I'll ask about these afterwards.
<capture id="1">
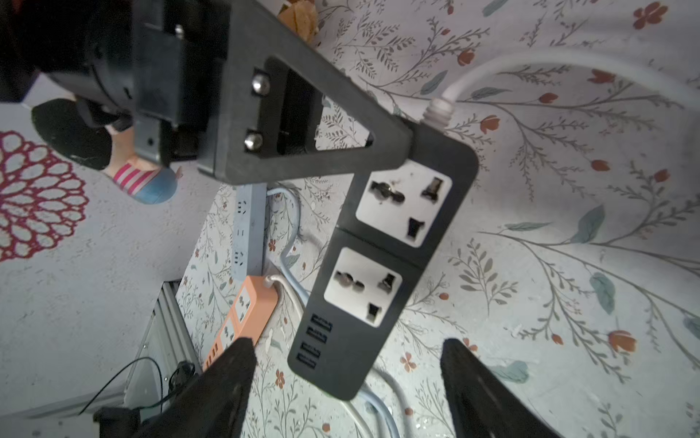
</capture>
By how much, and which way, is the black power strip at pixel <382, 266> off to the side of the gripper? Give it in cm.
Right by 1.7 centimeters.
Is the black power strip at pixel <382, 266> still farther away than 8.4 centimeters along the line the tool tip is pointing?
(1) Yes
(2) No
(2) No
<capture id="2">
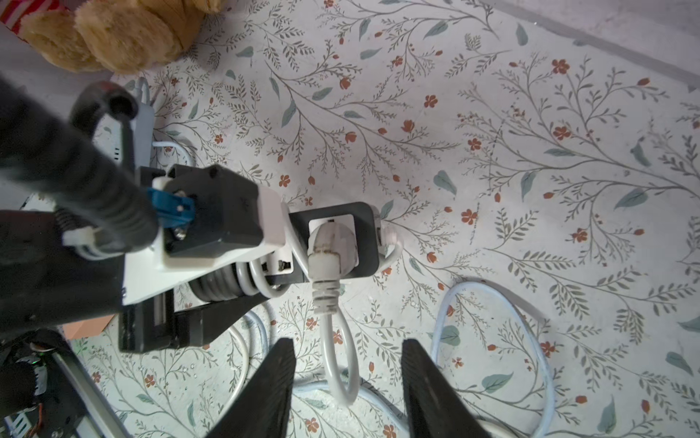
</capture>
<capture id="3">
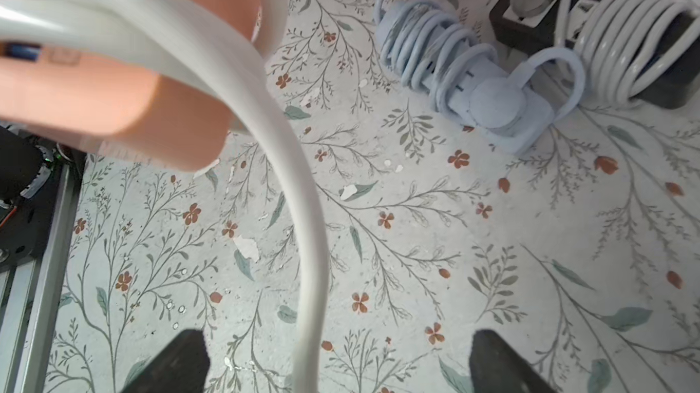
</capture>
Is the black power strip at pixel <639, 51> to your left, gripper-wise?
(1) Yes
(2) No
(2) No
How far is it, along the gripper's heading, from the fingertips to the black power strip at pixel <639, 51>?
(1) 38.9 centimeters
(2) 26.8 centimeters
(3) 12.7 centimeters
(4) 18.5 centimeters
(4) 18.5 centimeters
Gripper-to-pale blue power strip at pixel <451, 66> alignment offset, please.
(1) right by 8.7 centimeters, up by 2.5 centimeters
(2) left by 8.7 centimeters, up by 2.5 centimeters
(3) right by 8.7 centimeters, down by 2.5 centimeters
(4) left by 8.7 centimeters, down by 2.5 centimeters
(1) right by 8.7 centimeters, up by 2.5 centimeters
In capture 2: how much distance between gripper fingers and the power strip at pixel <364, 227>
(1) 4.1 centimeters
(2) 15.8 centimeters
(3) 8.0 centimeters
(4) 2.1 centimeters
(3) 8.0 centimeters
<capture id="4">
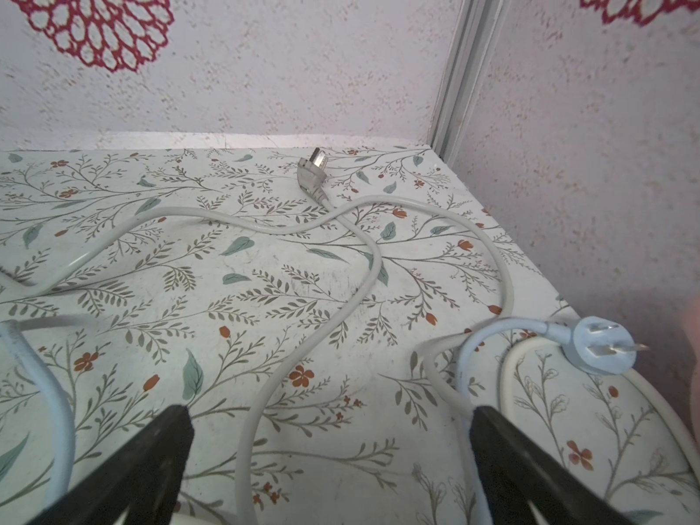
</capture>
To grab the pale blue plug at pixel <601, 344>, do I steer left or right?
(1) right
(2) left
(1) right
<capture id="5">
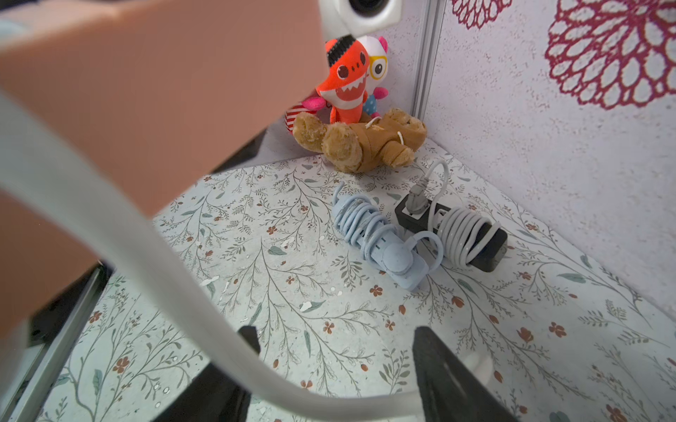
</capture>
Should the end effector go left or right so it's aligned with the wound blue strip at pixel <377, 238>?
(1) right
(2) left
(1) right
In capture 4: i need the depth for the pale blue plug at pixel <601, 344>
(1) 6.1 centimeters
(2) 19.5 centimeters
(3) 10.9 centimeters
(2) 19.5 centimeters
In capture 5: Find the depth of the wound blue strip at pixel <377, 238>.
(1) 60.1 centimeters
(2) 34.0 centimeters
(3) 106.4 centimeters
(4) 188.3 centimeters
(2) 34.0 centimeters
